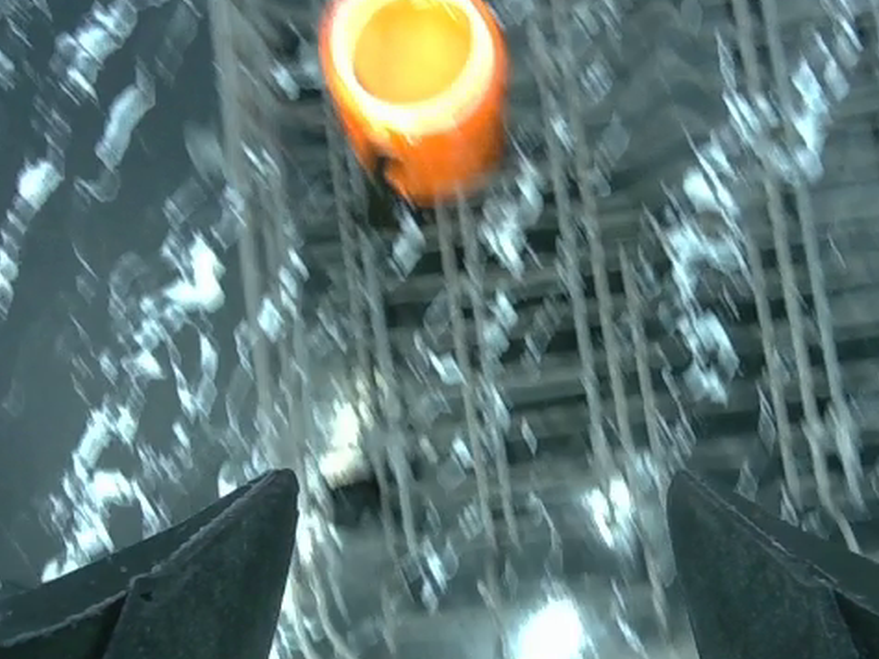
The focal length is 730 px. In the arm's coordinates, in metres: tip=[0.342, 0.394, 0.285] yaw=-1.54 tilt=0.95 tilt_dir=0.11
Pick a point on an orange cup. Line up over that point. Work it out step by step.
Orange cup: pixel (413, 49)
Spot straight below the gripper: (538, 462)
Gap right in the image ≈ -0.051 m
Gap up in the image ≈ 0.195 m
Image right, in the arm's axes = (cos(yaw), sin(yaw)) = (cos(-1.54), sin(-1.54)) = (0.031, -1.000)
Image up, in the arm's axes = (-sin(yaw), cos(yaw)) = (1.000, 0.031)
Move = gap right × image right + gap up × image up = -0.051 × (0.031, -1.000) + 0.195 × (1.000, 0.031) = (0.193, 0.057) m
Goal = tip + move = (0.342, 0.394) + (0.193, 0.057) = (0.535, 0.451) m
Distance to move = √(0.193² + 0.057²) = 0.201 m
Already lined up (within 0.02 m)? 0.201 ≥ 0.02, so no
